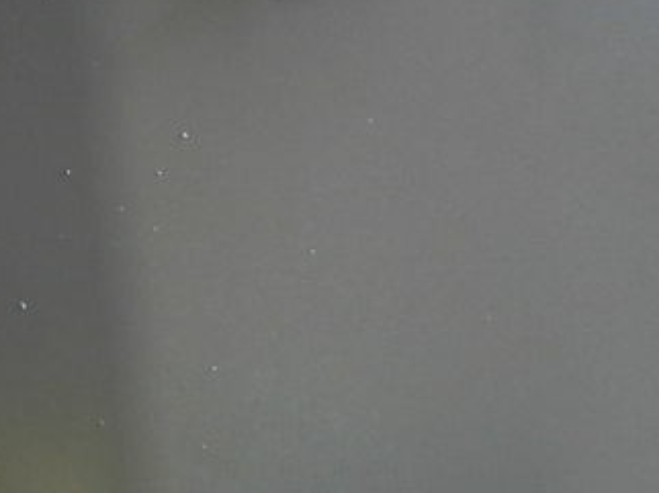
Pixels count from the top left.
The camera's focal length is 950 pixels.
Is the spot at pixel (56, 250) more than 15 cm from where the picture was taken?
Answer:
yes
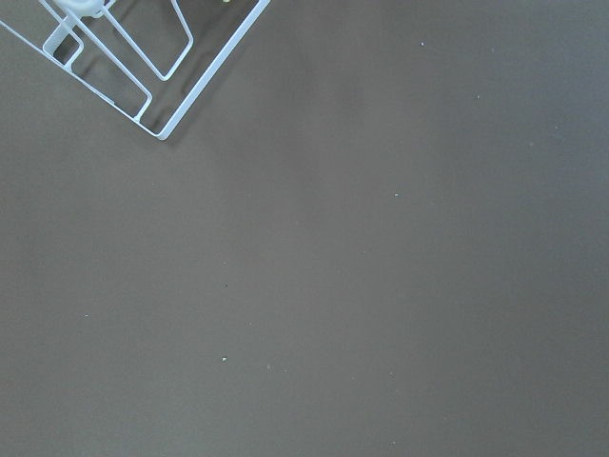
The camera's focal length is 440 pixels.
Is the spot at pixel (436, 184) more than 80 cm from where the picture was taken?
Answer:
no
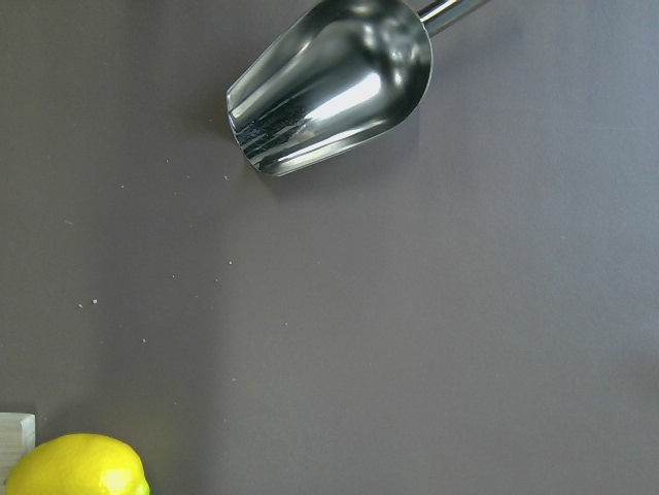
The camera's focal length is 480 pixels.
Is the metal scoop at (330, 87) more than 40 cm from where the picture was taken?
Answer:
no
